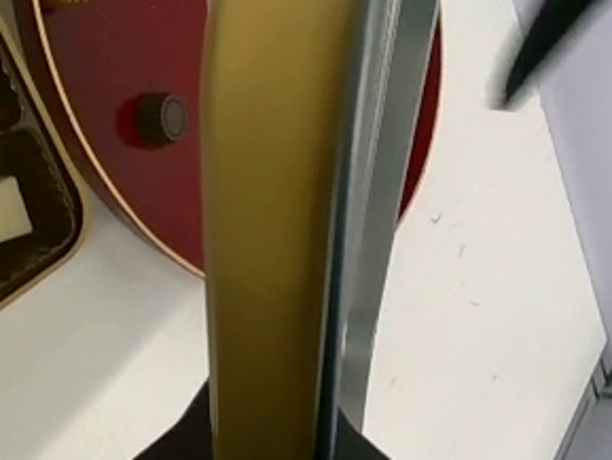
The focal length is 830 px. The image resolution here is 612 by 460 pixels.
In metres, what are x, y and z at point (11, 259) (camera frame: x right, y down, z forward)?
(-0.101, 0.010, 0.281)

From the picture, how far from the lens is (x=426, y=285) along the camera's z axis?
576 mm

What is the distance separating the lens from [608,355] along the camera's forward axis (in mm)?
892

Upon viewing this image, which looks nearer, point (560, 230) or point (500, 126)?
point (500, 126)

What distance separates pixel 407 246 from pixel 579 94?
0.890 feet

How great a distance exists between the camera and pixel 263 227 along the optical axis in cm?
6.6

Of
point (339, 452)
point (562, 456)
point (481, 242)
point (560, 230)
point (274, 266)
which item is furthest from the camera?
point (562, 456)

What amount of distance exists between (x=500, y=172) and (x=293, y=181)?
619 mm

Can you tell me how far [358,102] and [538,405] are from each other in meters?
0.708

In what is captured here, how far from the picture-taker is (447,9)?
23.57 inches

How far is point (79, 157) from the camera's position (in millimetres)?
336

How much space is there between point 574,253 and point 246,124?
0.763m

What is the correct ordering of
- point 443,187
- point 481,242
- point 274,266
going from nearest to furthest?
point 274,266 < point 443,187 < point 481,242

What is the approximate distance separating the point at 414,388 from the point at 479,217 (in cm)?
15.0

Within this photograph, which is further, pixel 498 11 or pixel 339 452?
pixel 498 11

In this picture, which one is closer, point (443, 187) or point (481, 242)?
point (443, 187)

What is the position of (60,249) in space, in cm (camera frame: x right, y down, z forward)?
(-8.6, 0.7, 28.6)

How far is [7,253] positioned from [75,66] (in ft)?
0.335

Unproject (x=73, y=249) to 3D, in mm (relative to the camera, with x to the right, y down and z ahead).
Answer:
(-81, 7, 286)

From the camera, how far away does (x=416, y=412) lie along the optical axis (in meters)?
0.567

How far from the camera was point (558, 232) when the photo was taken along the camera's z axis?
753 millimetres

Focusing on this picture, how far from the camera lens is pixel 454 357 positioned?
606 mm

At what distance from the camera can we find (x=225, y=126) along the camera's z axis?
0.064 m
